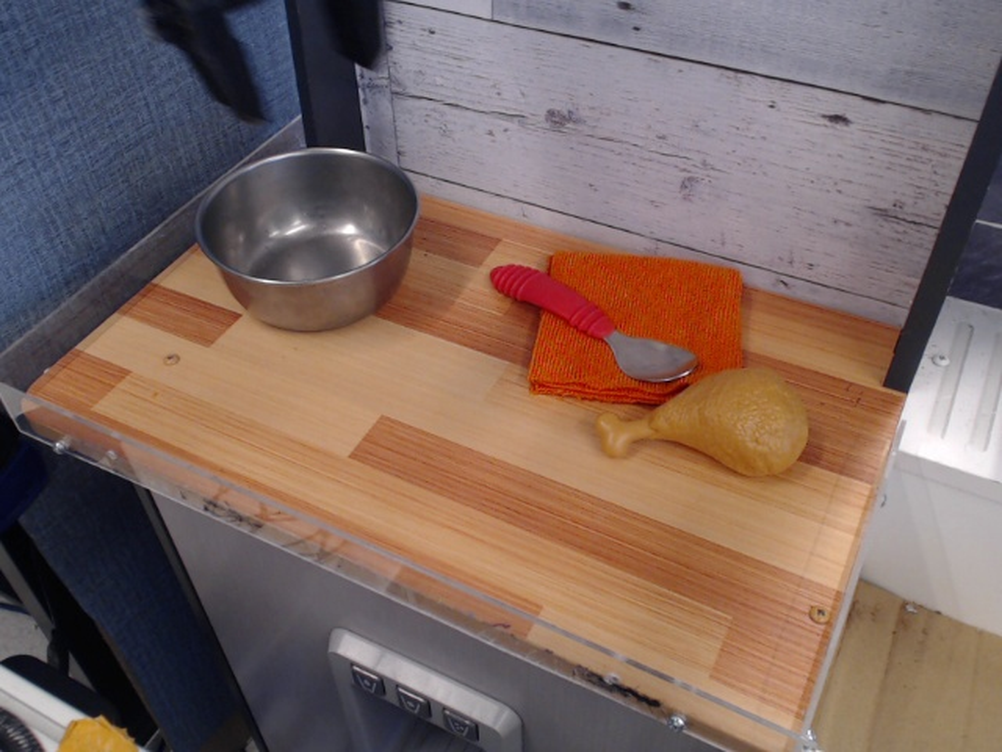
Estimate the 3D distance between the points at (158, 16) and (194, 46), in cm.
1.5
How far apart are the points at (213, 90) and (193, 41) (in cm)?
3.4
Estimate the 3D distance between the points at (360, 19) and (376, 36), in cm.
1.1
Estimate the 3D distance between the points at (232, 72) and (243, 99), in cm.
1.1
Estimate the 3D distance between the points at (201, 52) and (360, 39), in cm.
7.8
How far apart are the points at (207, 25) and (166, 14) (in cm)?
1.4
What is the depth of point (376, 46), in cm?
38.1
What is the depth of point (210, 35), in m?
0.331
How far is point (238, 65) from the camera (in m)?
0.343
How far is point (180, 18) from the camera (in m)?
0.331
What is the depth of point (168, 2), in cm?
32.8
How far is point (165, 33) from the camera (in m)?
0.330
